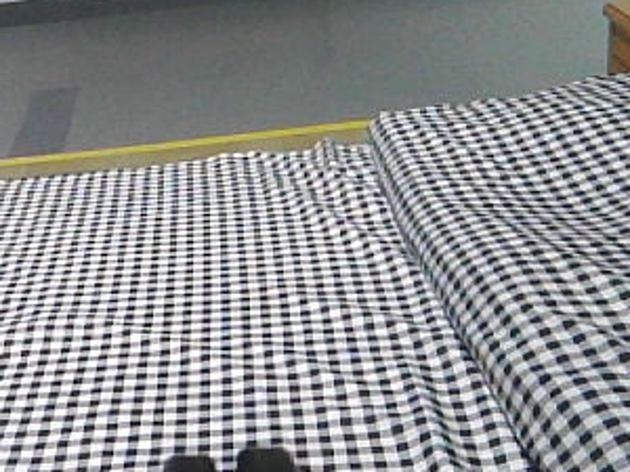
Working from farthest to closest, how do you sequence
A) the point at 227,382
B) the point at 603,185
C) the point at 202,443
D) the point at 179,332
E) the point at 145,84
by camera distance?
the point at 145,84 > the point at 603,185 > the point at 179,332 > the point at 227,382 > the point at 202,443

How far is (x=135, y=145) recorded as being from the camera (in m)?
3.03

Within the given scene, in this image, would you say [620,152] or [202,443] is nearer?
[202,443]

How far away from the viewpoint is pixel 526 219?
1.09 meters

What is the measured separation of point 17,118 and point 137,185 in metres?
2.06

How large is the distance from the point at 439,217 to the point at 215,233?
28.3cm

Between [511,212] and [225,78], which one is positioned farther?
[225,78]

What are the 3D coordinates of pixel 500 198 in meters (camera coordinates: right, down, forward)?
(0.199, -0.040, 1.147)

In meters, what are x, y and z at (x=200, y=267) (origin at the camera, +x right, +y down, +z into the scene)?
(-0.130, 0.036, 1.176)

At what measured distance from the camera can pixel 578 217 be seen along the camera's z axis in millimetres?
1083

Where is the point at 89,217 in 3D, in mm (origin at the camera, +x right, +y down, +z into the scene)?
(-295, -25, 1343)

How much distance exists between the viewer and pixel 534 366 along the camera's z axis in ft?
2.79

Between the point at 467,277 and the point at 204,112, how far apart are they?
7.580 ft

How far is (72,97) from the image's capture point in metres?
3.48

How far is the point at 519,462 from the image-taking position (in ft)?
2.70

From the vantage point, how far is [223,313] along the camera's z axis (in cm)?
107.8

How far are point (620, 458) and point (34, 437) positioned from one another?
0.48m

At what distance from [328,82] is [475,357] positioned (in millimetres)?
2533

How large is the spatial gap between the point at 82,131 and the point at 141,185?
1.83 meters

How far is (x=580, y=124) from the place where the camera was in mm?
1275

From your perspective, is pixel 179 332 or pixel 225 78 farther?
pixel 225 78

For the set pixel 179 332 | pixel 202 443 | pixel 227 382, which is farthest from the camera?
pixel 179 332

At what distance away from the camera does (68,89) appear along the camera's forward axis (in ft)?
11.78
